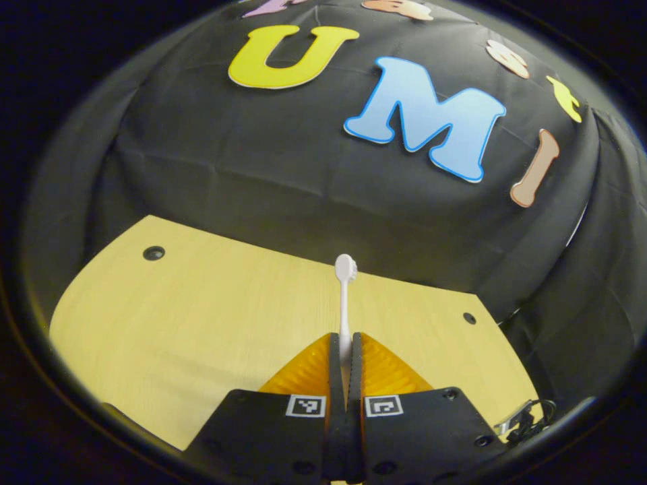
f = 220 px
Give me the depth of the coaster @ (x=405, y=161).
I don't see the coaster anywhere in the frame.
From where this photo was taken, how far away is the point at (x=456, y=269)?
~58.8 cm.
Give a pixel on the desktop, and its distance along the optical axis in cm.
(x=198, y=309), 31.9 cm
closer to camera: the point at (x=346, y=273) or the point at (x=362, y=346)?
The point at (x=362, y=346).
